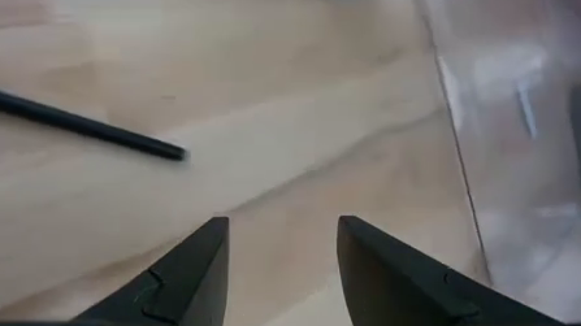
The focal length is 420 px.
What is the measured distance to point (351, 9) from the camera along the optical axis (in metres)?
0.21

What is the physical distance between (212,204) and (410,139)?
4.92 inches

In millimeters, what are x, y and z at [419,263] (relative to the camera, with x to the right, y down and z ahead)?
(23, 18, 80)

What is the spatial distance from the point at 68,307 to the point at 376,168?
15.2 cm

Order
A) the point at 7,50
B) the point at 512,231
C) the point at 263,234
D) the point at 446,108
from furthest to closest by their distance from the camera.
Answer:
1. the point at 512,231
2. the point at 446,108
3. the point at 263,234
4. the point at 7,50

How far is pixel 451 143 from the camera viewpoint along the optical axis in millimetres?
261

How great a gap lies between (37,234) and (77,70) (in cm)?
5.4

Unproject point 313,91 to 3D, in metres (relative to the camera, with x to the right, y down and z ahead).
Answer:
(0.010, -0.033, 0.196)

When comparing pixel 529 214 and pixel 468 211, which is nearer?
pixel 468 211

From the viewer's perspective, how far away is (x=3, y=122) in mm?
118

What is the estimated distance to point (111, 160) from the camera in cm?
13.8

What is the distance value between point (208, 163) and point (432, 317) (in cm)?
11.2

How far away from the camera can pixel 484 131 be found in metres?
0.28

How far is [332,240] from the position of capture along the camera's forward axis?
0.20 metres

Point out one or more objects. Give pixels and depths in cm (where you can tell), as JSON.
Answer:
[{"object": "thin dark brush", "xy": [11, 99], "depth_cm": 11.7}, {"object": "clear container", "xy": [558, 116]}]

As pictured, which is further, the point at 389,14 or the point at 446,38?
the point at 446,38

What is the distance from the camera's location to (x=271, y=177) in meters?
0.18

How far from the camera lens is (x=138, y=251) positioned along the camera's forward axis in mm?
142
